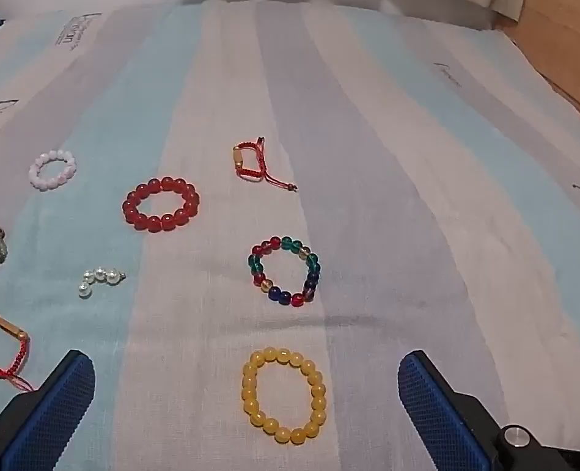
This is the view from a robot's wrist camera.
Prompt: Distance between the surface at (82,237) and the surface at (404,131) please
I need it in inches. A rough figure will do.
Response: Approx. 18 inches.

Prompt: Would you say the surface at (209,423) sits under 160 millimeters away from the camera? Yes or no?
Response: No.

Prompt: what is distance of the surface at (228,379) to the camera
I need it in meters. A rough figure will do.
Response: Approx. 0.24 meters.

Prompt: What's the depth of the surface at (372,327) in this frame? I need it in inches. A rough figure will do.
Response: Approx. 11 inches.

